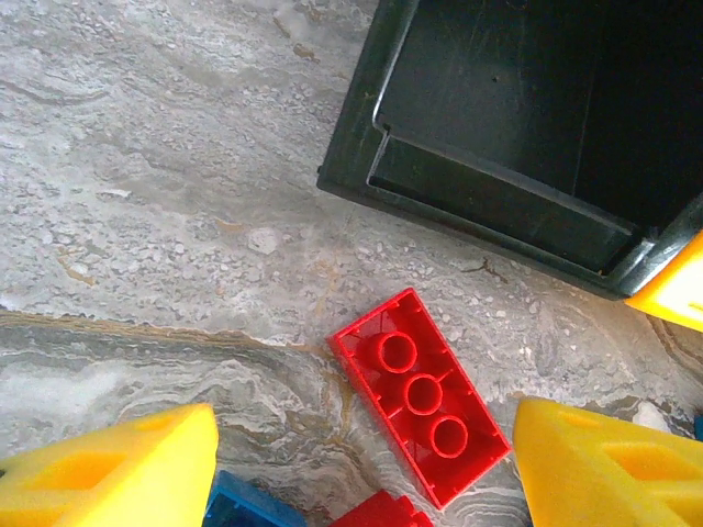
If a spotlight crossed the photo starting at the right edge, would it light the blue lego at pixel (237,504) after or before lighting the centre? After.
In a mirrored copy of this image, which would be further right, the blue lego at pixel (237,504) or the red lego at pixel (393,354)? The blue lego.
